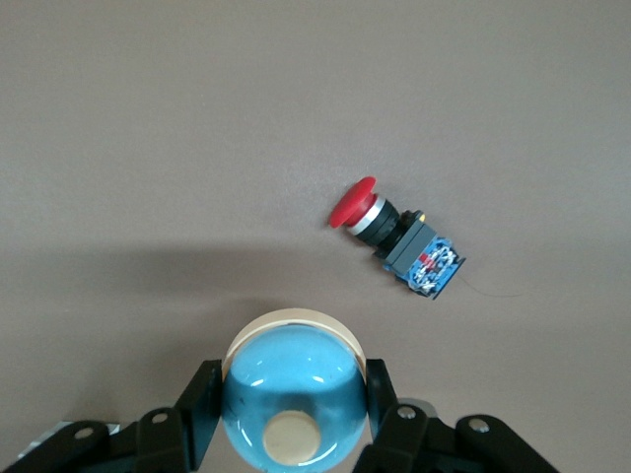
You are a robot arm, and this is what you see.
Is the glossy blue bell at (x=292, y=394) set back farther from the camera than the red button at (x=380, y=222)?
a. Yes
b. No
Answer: b. No
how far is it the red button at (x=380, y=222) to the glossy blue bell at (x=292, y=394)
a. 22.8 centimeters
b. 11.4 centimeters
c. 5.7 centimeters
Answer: b. 11.4 centimeters
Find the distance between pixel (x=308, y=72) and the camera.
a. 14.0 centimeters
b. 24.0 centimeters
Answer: b. 24.0 centimeters
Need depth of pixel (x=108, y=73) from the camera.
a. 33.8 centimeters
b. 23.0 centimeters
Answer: b. 23.0 centimeters
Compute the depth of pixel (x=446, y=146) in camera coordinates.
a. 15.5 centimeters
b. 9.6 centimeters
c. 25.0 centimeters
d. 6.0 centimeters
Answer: c. 25.0 centimeters
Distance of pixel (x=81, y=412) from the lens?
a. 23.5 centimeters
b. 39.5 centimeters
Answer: a. 23.5 centimeters
